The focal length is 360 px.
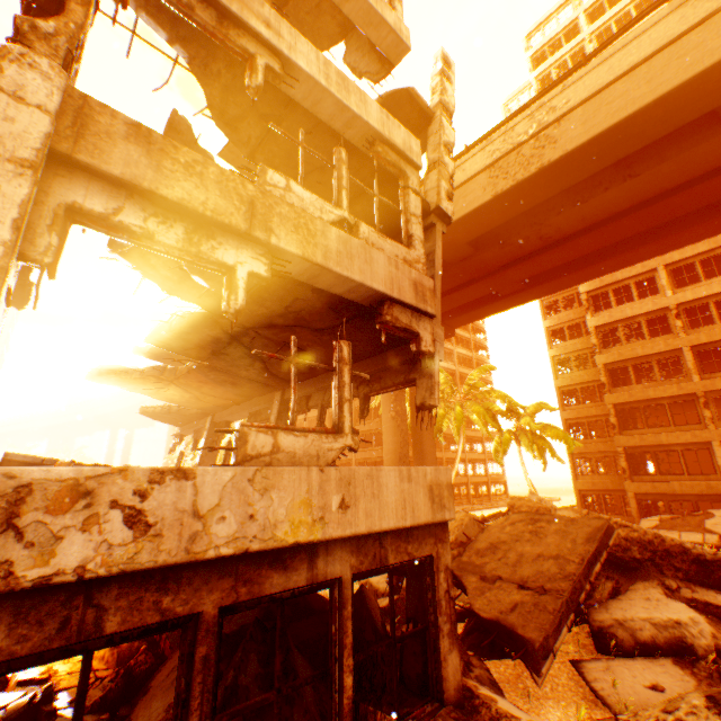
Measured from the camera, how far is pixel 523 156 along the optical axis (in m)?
15.2

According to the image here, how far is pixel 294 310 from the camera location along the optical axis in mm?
6035

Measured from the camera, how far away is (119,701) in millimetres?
4945

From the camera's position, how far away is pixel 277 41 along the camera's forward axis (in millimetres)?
4824

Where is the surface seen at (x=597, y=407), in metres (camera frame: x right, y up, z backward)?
(20.35, -4.01, -30.94)

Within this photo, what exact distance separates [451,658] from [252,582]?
2.96 m

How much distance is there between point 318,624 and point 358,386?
4.08 metres

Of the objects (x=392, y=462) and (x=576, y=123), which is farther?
(x=392, y=462)

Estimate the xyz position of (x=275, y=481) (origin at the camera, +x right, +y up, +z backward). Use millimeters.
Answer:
(-777, -1107, -3295)

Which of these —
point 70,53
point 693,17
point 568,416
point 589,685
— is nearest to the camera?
point 70,53

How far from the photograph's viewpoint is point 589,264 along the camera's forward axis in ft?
71.5

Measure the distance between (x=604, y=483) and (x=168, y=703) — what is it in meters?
34.1

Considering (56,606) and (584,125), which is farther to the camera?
(584,125)

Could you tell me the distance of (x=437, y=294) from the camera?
22.6ft

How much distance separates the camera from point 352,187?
7.30m

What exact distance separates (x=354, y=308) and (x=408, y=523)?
3.25 metres

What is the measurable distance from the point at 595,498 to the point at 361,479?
128 feet

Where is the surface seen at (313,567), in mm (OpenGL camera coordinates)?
(-451, -1995, -3479)

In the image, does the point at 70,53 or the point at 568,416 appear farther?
the point at 568,416

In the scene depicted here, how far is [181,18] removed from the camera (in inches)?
181

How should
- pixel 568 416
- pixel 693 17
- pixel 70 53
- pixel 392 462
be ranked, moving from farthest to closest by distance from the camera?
pixel 568 416, pixel 392 462, pixel 693 17, pixel 70 53

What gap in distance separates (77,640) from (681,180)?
22495mm

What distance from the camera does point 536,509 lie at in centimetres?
1027
